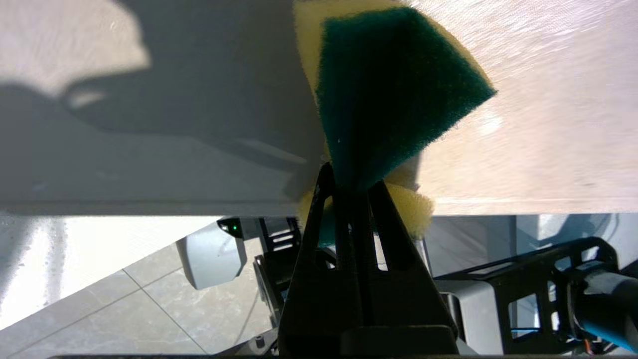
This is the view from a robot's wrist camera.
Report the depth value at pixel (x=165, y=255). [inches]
Close to 46.5 inches.
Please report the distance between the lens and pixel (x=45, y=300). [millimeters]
About 264 millimeters.
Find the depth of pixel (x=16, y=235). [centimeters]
Approximately 23.9 centimeters.
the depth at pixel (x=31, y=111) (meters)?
Pixel (x=31, y=111) sits about 0.210 meters away.
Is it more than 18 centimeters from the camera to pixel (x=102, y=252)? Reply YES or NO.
YES
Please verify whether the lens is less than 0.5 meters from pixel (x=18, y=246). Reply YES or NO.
YES
